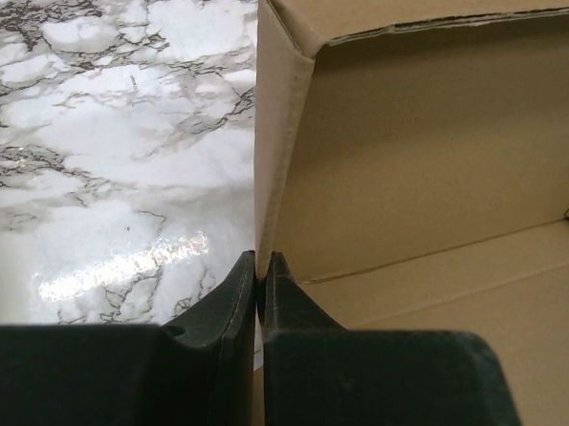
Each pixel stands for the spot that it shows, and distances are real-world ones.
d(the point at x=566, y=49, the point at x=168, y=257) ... 7.6 inches.
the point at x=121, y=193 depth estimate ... 7.9 inches.
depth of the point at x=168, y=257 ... 7.8 inches.
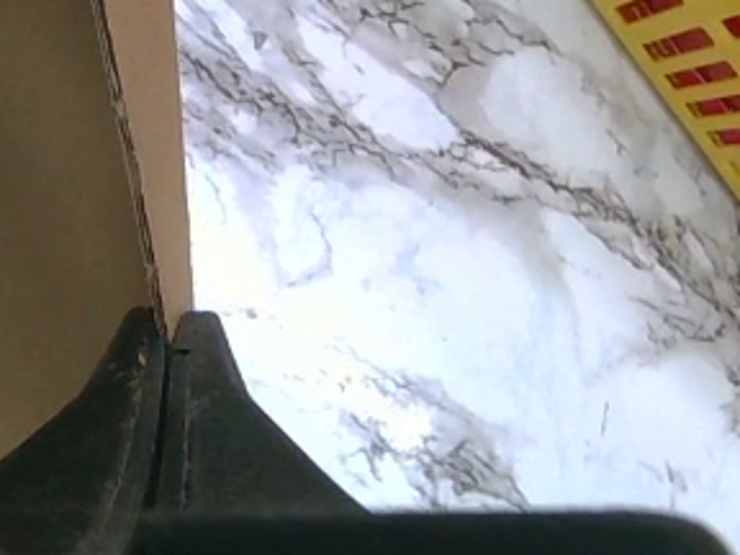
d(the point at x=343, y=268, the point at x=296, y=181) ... 1.5 inches.
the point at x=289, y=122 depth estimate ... 14.7 inches.
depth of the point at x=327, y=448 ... 15.0 inches.
